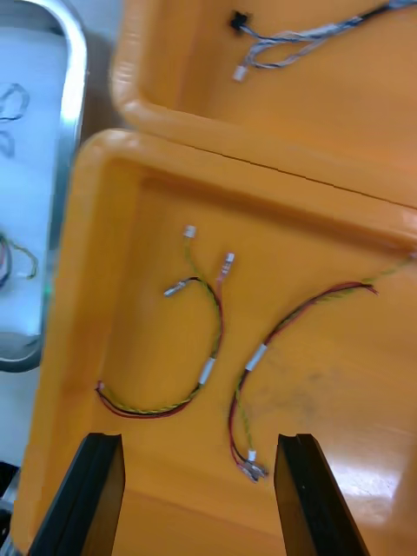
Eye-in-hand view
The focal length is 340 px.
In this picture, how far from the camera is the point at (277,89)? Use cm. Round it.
About 22 cm.
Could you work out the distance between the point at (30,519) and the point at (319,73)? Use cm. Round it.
About 36 cm.
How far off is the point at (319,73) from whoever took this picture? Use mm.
About 218 mm.
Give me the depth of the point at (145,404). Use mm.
About 283 mm.
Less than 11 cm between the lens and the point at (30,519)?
No.
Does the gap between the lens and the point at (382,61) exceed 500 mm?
No.
